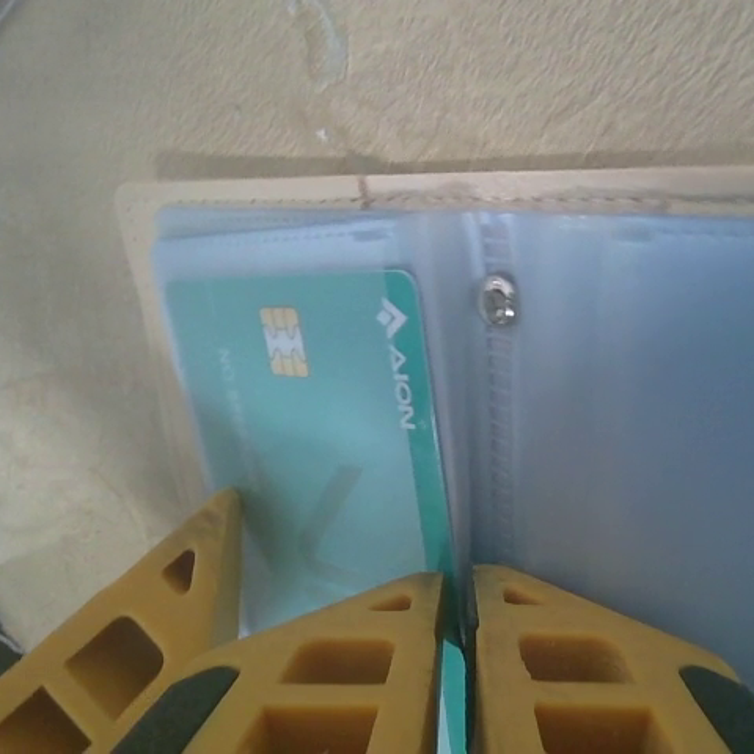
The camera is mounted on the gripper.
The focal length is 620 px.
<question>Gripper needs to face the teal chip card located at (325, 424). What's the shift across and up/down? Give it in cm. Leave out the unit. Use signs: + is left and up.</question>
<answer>+2.2, +2.1</answer>
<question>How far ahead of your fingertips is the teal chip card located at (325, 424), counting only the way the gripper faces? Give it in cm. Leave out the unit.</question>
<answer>1.6</answer>
